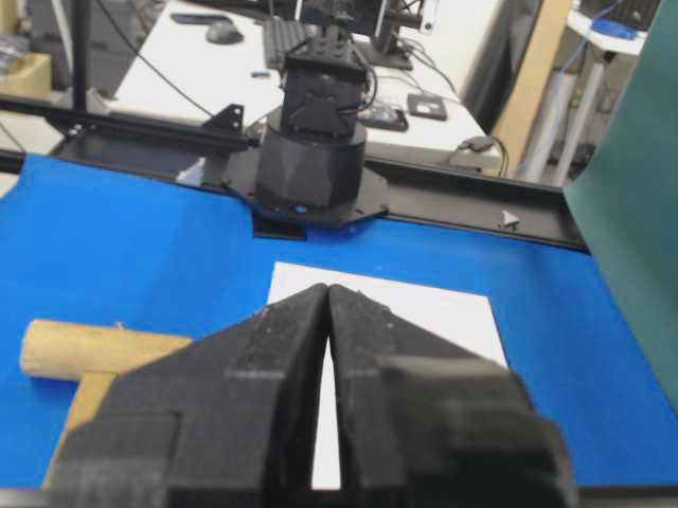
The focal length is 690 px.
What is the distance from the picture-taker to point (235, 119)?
0.87m

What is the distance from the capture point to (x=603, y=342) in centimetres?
62.0

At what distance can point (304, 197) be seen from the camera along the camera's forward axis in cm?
69.8

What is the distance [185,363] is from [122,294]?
1.607 ft

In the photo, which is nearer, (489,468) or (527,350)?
(489,468)

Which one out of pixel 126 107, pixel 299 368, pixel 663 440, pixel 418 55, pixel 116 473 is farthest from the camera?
pixel 418 55

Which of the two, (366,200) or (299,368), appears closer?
(299,368)

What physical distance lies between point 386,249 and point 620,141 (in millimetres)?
261

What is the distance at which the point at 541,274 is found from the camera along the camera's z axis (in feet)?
2.34

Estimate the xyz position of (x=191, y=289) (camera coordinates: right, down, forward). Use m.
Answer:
(-0.123, 0.022, 0.590)

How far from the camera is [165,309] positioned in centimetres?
55.7

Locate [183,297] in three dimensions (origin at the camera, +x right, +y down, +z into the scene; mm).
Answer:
(-126, 29, 577)

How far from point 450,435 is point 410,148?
3.126 feet

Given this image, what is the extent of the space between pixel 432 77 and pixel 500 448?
4.297 feet

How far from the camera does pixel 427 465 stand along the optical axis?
3.01 inches

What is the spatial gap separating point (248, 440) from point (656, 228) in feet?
2.00

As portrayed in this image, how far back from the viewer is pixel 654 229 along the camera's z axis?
24.19 inches

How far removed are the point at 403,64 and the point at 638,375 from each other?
91.9 cm

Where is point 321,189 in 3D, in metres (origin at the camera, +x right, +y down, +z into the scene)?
(-0.013, -0.075, 0.695)

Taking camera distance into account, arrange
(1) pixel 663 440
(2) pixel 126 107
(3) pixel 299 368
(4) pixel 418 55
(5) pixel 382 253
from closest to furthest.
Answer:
1. (3) pixel 299 368
2. (1) pixel 663 440
3. (5) pixel 382 253
4. (2) pixel 126 107
5. (4) pixel 418 55

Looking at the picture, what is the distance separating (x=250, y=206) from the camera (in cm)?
70.8

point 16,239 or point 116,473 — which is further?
point 16,239

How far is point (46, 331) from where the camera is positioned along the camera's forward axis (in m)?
0.46
